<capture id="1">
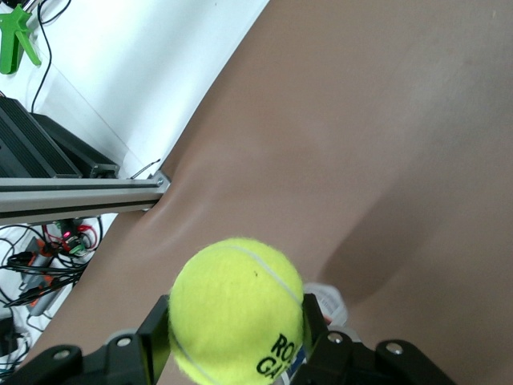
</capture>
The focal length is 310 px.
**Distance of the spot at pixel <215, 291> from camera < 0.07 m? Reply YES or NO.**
NO

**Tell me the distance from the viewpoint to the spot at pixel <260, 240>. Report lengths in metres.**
0.485 m

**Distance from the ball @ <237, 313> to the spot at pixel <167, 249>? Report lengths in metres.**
0.459 m

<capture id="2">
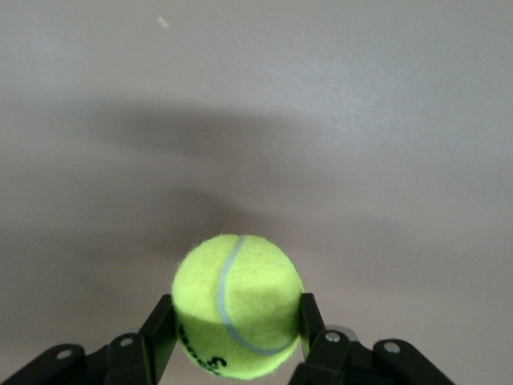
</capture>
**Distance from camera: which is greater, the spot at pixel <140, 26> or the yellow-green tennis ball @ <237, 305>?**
The spot at pixel <140, 26>

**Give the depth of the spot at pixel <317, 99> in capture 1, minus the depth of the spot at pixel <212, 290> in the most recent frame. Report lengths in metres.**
0.317 m

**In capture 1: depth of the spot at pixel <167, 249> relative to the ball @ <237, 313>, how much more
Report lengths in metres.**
0.430 m

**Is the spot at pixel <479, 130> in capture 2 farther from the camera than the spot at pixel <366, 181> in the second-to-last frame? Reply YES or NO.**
NO

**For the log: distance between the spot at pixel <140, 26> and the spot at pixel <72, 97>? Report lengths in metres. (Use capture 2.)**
0.083 m

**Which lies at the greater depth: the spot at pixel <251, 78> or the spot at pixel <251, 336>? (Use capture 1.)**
The spot at pixel <251, 78>

